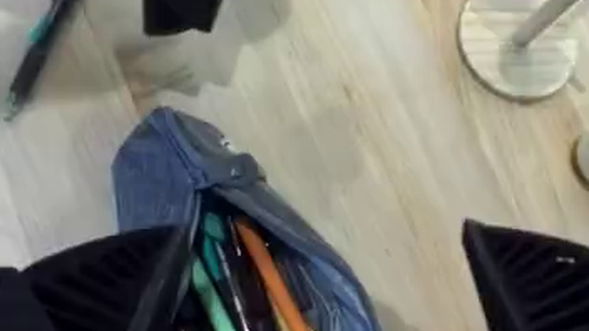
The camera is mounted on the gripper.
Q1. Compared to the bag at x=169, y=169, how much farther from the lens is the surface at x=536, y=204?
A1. 10.6 cm

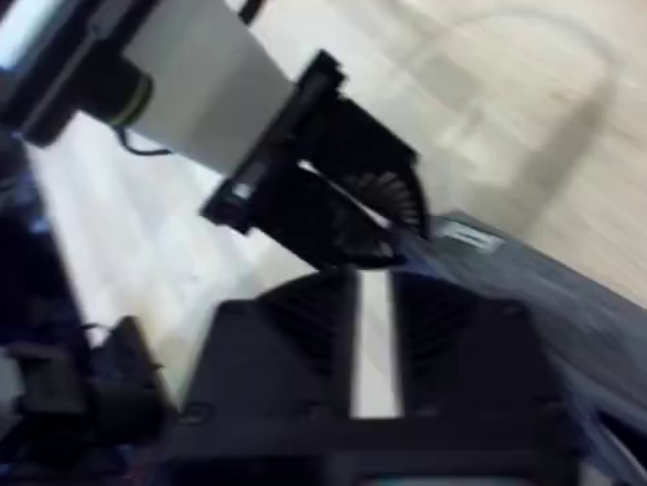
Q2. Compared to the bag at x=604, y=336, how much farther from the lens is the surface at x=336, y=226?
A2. 4.2 cm

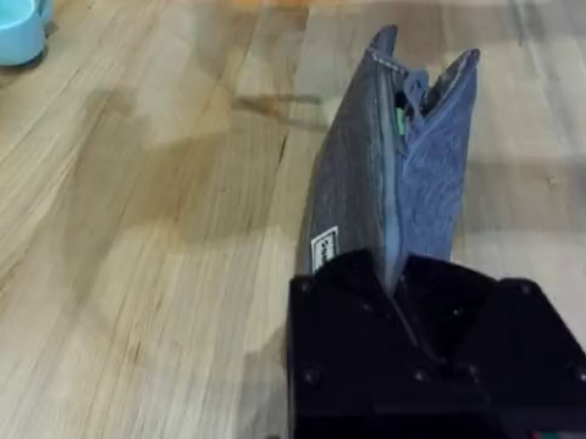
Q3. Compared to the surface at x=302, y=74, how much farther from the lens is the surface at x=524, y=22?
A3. 10.2 cm

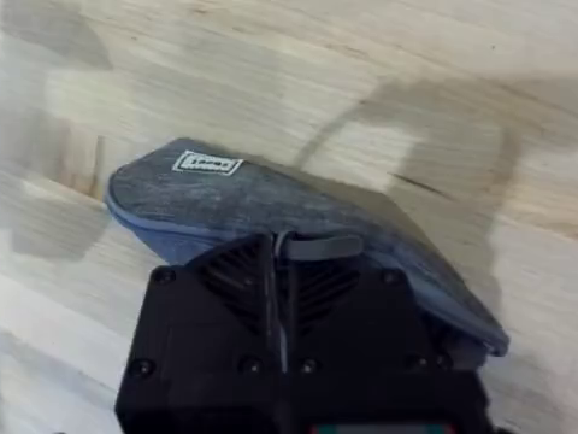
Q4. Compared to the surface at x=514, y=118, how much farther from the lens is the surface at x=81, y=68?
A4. 5.7 cm

